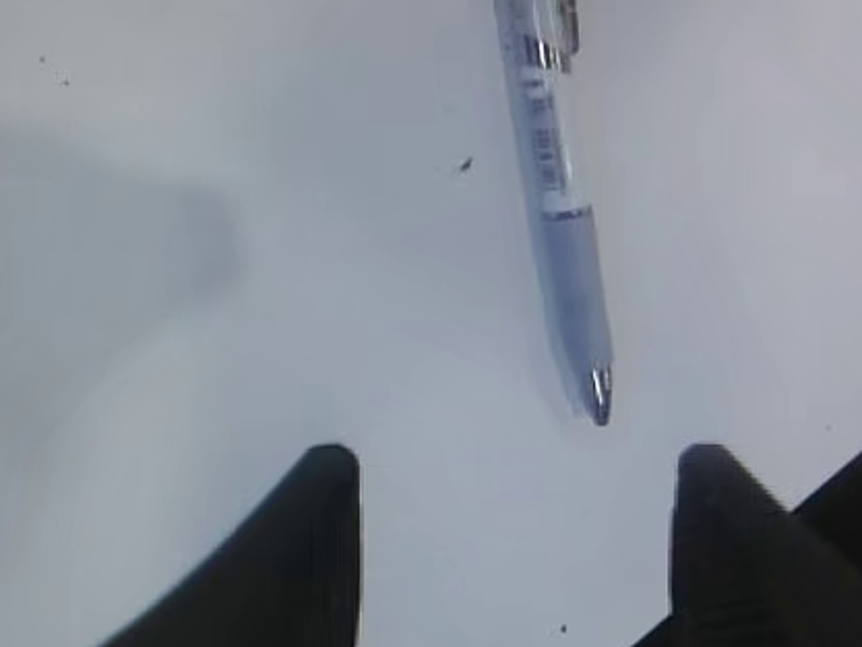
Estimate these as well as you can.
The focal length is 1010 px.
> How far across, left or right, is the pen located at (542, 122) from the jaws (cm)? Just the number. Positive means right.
+0.6
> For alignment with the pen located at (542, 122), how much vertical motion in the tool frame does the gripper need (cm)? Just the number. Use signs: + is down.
-1.9
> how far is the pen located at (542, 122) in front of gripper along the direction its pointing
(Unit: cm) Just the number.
11.9
